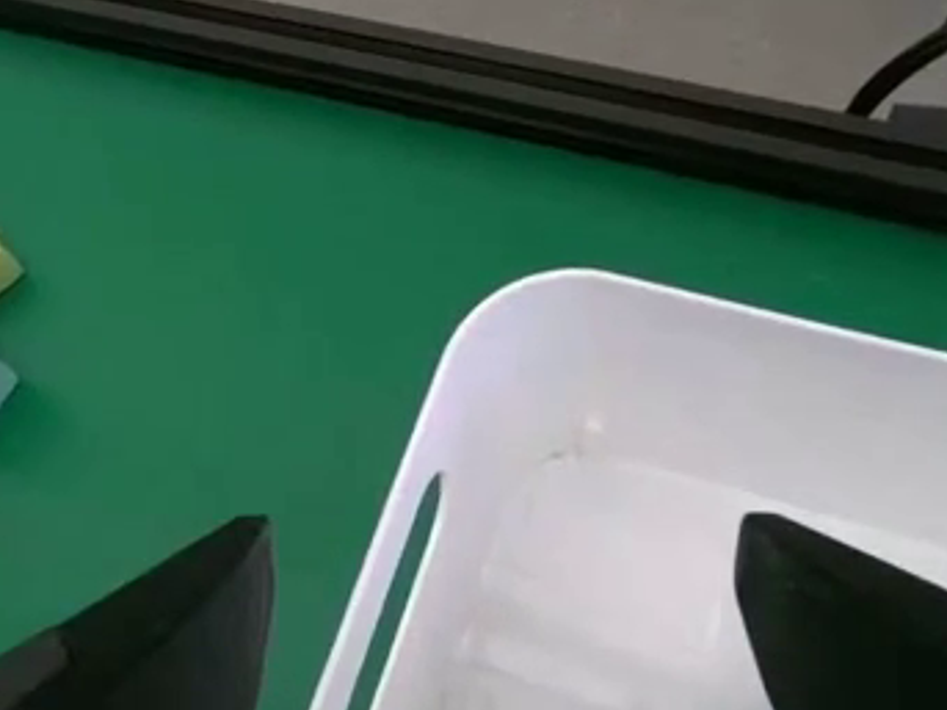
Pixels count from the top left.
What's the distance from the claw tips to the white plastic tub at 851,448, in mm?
109 mm

